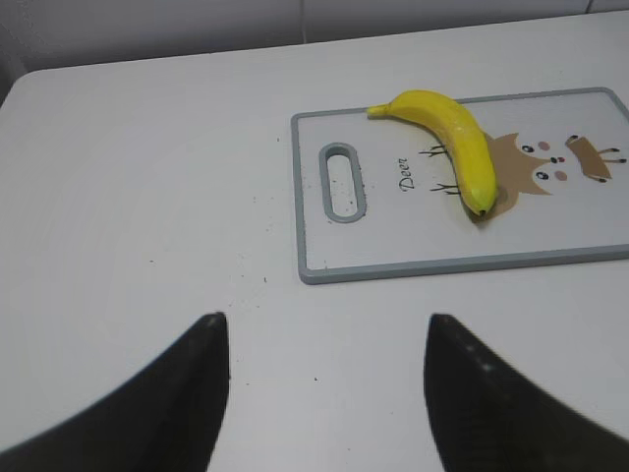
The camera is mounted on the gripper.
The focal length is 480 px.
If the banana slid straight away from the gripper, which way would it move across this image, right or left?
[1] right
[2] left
1
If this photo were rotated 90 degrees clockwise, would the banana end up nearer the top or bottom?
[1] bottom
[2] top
1
